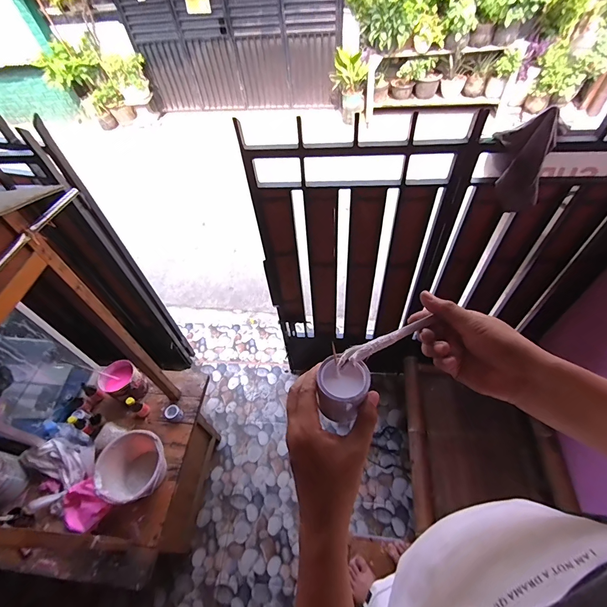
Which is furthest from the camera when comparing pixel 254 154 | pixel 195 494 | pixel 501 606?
pixel 195 494

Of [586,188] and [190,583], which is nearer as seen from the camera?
[586,188]

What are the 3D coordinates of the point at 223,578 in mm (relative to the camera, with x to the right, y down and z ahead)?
(-413, 1426, 1737)

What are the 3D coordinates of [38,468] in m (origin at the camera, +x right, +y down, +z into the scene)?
(-1.062, 0.662, 1.340)

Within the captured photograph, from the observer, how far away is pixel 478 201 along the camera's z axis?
1170mm

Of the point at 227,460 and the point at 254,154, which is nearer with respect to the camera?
the point at 254,154

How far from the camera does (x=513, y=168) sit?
103.2cm

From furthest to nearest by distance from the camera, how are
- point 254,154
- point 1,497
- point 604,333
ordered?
1. point 604,333
2. point 1,497
3. point 254,154

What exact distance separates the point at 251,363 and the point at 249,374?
0.095 metres

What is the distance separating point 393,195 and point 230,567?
6.540 feet

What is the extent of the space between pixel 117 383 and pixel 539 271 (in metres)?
1.930

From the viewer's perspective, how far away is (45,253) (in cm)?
81.0

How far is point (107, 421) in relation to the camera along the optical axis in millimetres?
1446

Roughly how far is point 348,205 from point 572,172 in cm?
72.6

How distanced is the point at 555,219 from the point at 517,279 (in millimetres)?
351

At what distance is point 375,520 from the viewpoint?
1.826 metres

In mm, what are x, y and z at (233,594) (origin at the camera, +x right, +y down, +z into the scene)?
(-352, 1470, 1693)

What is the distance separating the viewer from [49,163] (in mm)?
1219

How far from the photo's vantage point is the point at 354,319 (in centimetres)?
183.5

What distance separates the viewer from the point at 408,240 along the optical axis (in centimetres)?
137.4

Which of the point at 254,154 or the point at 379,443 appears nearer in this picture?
the point at 254,154

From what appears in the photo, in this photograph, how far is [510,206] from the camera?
3.701ft

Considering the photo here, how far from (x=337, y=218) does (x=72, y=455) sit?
4.716 ft
